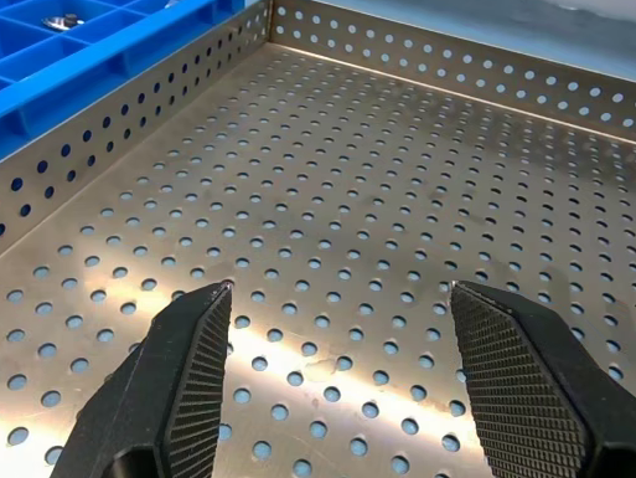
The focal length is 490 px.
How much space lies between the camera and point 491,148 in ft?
1.223

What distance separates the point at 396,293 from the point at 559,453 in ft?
0.611

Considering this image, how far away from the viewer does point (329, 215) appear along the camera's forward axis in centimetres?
28.8

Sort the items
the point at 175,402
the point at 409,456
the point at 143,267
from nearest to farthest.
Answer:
the point at 175,402
the point at 409,456
the point at 143,267

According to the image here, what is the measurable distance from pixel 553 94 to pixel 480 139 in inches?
3.10

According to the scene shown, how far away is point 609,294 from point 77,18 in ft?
1.343

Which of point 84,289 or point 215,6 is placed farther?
point 215,6

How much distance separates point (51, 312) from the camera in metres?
0.212

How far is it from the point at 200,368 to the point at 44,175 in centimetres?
21.5

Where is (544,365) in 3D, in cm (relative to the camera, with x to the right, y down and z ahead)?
(3.2, 1.8, 7.2)

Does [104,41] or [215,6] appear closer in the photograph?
[104,41]

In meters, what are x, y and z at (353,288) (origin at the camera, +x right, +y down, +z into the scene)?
(0.018, 0.025, 0.250)

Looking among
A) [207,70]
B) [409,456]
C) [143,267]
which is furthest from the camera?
[207,70]

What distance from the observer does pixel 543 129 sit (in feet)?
1.322

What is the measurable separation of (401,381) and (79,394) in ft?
0.437

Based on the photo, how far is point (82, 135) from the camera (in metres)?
0.260

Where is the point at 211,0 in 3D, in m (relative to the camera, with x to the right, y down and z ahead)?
(-0.081, -0.182, 0.368)

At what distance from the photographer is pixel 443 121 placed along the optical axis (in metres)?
0.395

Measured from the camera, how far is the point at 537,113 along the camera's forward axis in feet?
1.361

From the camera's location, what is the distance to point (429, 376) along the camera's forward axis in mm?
219

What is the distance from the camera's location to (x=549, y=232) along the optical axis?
308mm

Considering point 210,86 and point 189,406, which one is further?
point 210,86

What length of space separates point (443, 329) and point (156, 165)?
0.194 metres
